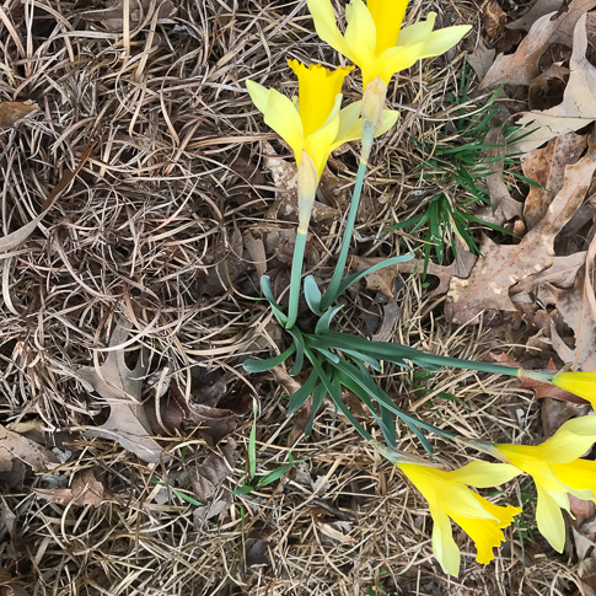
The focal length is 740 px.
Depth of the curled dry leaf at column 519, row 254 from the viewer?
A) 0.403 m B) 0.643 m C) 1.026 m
A)
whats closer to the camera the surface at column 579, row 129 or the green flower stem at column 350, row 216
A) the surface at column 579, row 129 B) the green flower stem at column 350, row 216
B)
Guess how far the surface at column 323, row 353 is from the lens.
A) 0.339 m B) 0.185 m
A)
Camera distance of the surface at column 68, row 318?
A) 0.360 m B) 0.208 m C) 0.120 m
A)
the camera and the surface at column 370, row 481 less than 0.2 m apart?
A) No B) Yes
A)
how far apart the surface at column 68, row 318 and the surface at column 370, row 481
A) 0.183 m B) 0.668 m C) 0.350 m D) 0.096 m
A)
